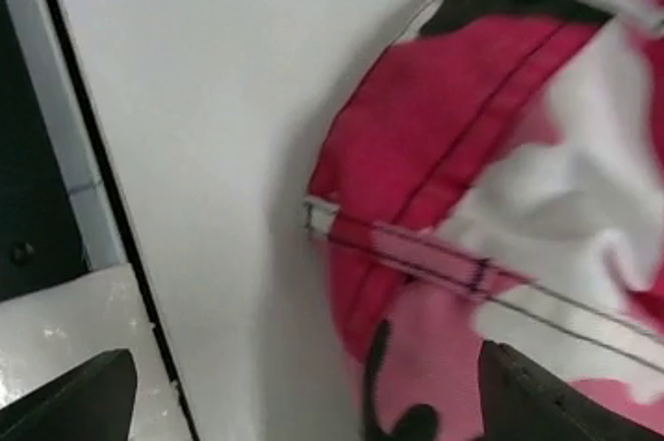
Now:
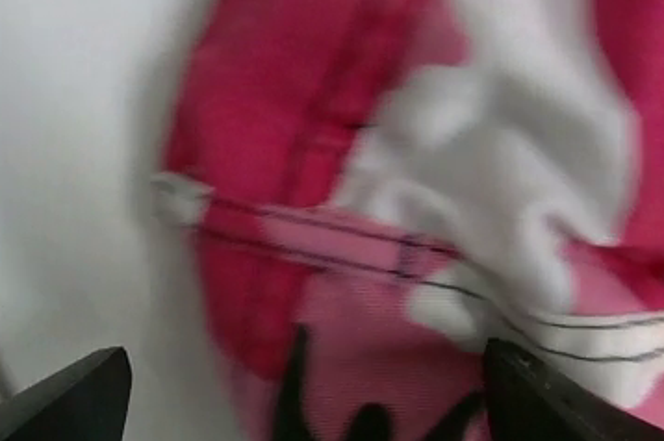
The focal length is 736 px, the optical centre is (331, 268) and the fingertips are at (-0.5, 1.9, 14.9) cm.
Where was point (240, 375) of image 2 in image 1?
[344, 352]
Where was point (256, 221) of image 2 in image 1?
[369, 233]
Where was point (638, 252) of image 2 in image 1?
out of view
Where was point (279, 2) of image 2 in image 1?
[417, 90]
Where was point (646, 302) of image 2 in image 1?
out of view
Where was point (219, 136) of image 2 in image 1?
[357, 174]
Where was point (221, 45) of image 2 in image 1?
[368, 111]
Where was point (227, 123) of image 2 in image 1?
[365, 166]
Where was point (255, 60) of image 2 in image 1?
[394, 127]
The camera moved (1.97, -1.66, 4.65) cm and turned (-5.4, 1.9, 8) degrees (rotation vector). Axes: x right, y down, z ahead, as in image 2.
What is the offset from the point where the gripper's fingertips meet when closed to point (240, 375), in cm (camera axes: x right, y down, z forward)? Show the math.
In image 1: (344, 352)
Lens distortion: small
Without the rotation = (344, 352) rotated by (5.4, -1.9, -8) degrees = (326, 282)
Disparity in y = 282 - 375 = -93 px
Pixels from centre = 282 - 268 = 14 px
Depth = (focal length * move down - pixels from centre * move ahead) / disparity = (736 * (-1.66) - 14 * 4.65) / (-93) = (-1221.76 - 65.1) / (-93) = -1286.86 / (-93) = 13.8 cm
Right of the camera = (x - centre x) * depth / focal length = (240 - 331) * 13.8 / 736 = -1.7 cm
Down from the camera = (y - centre y) * depth / focal length = (375 - 268) * 13.8 / 736 = 2.0 cm
Offset = (right, down, depth) - fingertips = (-1.7, 2.0, 13.8) - (-0.5, 1.9, 14.9) = (-1.2, 0.1, -1.1) cm
Between the fingers? yes
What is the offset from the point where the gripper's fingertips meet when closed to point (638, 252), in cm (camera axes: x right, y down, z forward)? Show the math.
In image 1: out of view, so can't triangulate
Depth ≈ 13.1 cm
Right of the camera = (x - centre x) * depth / focal length = (638 - 331) * 13.1 / 736 = 5.5 cm
Down from the camera = (y - centre y) * depth / focal length = (252 - 268) * 13.1 / 736 = -0.3 cm
Offset = (right, down, depth) - fingertips = (5.5, -0.3, 13.1) - (-0.5, 1.9, 14.9) = (6.0, -2.2, -1.8) cm
Between the fingers? no
